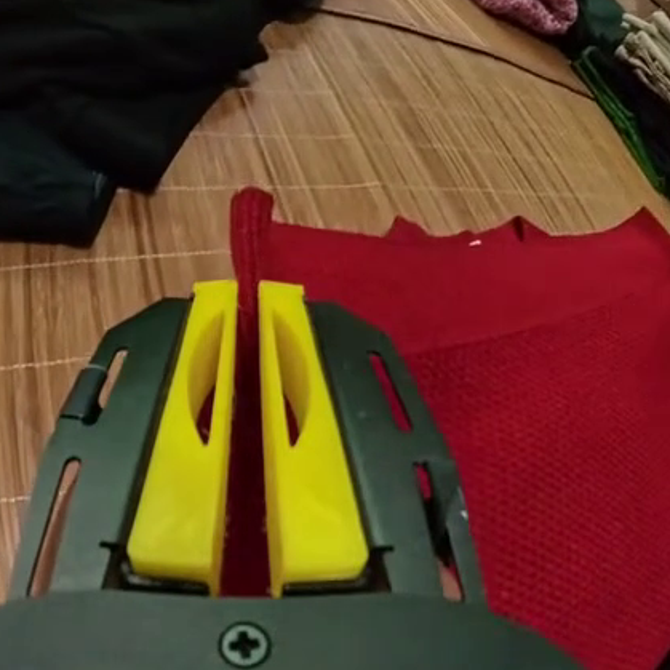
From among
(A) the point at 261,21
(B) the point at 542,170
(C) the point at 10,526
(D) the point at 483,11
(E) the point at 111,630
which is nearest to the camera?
(E) the point at 111,630

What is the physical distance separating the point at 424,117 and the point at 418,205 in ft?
0.577

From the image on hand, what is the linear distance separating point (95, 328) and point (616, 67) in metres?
1.252

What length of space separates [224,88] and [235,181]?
0.135 m

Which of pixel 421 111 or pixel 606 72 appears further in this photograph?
pixel 606 72

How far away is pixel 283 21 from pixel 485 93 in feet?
1.148

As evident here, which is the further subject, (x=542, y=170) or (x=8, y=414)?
(x=542, y=170)

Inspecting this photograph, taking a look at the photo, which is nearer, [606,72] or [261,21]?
[261,21]

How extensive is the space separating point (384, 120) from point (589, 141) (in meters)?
0.551

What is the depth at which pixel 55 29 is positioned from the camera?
0.256 m

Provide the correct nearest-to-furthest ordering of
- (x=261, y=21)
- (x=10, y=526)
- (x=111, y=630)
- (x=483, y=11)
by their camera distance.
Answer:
(x=111, y=630) → (x=10, y=526) → (x=261, y=21) → (x=483, y=11)

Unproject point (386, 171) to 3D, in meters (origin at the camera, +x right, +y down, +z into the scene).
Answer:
(0.059, -0.174, 0.469)

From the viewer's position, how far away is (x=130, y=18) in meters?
0.294

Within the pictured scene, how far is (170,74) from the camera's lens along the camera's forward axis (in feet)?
1.102

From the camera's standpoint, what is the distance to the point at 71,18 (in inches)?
10.35

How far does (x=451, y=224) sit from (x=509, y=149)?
9.69 inches

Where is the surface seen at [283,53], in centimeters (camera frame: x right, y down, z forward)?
(-5.2, -35.2, 49.5)

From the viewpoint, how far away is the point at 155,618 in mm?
49

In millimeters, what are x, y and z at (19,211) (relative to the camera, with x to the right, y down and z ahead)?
(-214, -83, 250)

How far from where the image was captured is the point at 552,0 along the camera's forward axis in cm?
91.1

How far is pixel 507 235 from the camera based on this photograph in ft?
1.631

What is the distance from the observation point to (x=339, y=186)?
429mm

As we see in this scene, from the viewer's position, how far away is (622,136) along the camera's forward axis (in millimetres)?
926
